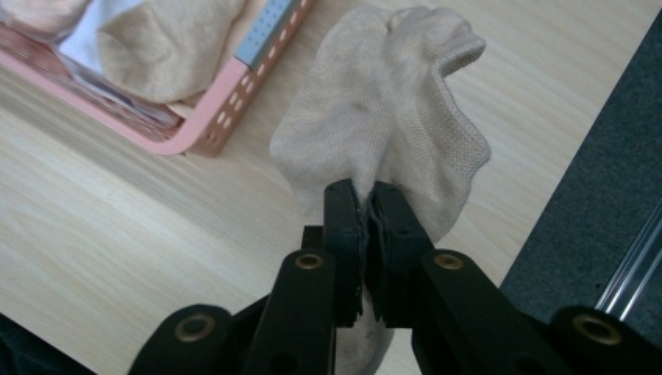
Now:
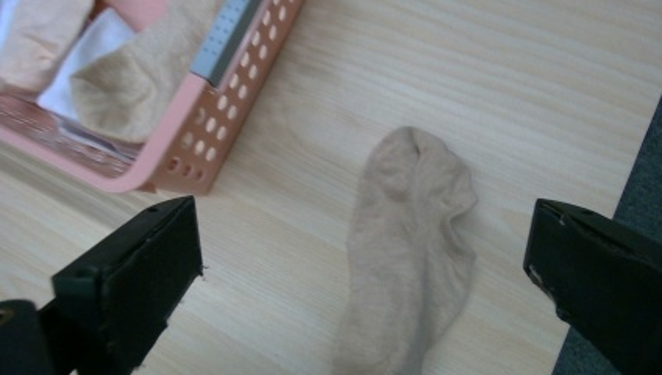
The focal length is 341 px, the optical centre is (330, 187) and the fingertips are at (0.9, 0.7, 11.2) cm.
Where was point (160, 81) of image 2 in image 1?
[183, 47]
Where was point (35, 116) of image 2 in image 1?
[37, 55]
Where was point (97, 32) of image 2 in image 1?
out of view
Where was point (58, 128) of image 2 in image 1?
[73, 75]
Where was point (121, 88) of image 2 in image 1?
[140, 45]
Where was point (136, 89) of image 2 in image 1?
[155, 49]
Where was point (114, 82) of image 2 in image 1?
[134, 38]
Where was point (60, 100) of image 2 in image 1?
[82, 50]
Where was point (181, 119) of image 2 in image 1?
[224, 98]
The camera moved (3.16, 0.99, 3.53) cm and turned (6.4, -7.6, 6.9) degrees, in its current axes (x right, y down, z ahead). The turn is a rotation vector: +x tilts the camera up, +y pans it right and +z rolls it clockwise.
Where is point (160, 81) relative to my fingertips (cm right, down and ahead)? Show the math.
In image 1: (183, 47)
Lens distortion: small
Corrected for the turn = (183, 47) rotated by (-6.4, 7.6, -6.9) degrees = (226, 109)
Shift in x = 226 - 160 = 66 px
Pixels from centre = 226 - 330 = -104 px
Depth = (focal length * move right - pixels from centre * move ahead) / shift = (341 * 3.16 - (-104) * 3.53) / 66 = (1077.56 - (-367.12)) / 66 = 1444.68 / 66 = 21.9 cm
Right of the camera = (x - centre x) * depth / focal length = (160 - 330) * 21.9 / 341 = -10.9 cm
Down from the camera = (y - centre y) * depth / focal length = (81 - 187) * 21.9 / 341 = -6.8 cm
Offset = (right, down, depth) - fingertips = (-10.9, -6.8, 21.9) - (0.9, 0.7, 11.2) = (-11.8, -7.5, 10.7) cm
Between the fingers? no
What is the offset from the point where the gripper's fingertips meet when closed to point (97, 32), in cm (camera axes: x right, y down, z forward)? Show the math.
In image 1: out of view, so can't triangulate
Estimated depth: about 23.4 cm
Right of the camera: about -16.2 cm
Down from the camera: about -10.8 cm
Offset = (right, down, depth) - fingertips = (-16.2, -10.8, 23.4) - (0.9, 0.7, 11.2) = (-17.1, -11.5, 12.2) cm
Between the fingers? no
